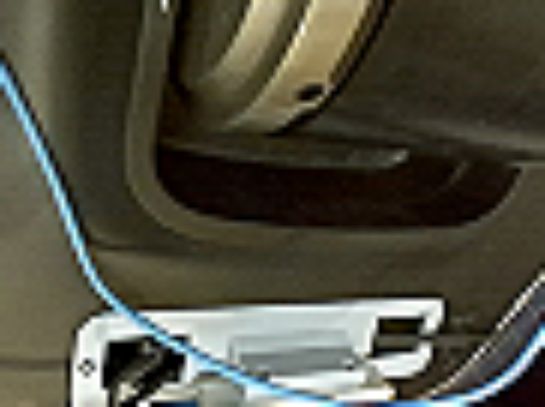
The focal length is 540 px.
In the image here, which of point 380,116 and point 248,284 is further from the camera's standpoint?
point 248,284

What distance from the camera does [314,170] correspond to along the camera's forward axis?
0.299 m

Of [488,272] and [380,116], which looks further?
[488,272]

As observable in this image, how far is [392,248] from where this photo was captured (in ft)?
0.869

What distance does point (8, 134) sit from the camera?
7.54 inches

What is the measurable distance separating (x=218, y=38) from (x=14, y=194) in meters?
0.101

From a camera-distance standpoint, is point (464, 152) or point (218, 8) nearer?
point (218, 8)

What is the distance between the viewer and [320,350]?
285mm

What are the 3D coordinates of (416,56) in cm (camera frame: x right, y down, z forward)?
(3.9, -4.0, 15.3)

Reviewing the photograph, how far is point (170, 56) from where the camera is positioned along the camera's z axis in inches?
7.33

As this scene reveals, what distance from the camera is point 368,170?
1.040 feet

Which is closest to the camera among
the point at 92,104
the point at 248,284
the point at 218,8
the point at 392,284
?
the point at 218,8

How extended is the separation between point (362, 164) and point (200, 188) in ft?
0.390

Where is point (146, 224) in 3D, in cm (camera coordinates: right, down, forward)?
(-5.2, 0.9, 22.0)

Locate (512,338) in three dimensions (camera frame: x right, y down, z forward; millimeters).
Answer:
(476, 270, 1073)

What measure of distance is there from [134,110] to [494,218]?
0.652 ft

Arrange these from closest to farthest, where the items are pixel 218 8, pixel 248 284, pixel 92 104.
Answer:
pixel 218 8 < pixel 92 104 < pixel 248 284

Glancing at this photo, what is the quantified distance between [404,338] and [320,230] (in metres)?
0.123

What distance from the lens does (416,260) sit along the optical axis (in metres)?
0.307

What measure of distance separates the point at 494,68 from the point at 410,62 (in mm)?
31

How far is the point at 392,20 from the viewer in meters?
0.142

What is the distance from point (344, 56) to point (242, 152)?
138mm

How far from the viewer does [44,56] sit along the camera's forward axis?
0.187 metres
